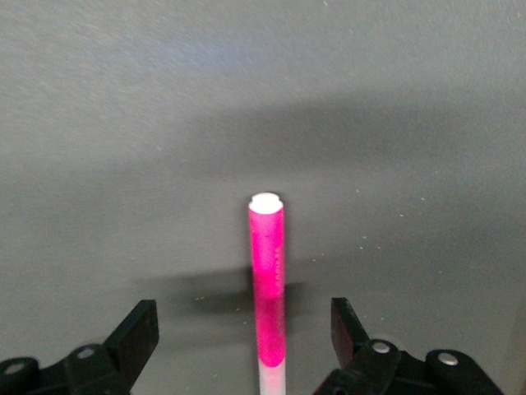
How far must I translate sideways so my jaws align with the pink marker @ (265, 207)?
For the pink marker @ (265, 207): 1.0 cm to the right.
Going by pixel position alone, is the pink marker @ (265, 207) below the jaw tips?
No.
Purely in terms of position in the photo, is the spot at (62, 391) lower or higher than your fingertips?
In the photo, the spot at (62, 391) appears lower than the fingertips.
